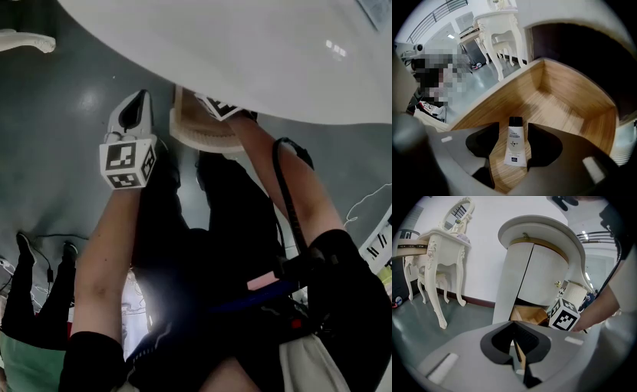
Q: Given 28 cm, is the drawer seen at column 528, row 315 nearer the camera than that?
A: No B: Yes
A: A: No
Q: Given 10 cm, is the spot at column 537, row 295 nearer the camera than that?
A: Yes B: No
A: B: No
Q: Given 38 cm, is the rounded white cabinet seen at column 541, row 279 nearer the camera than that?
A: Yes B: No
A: A: Yes
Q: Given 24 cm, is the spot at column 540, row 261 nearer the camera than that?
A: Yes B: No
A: A: Yes
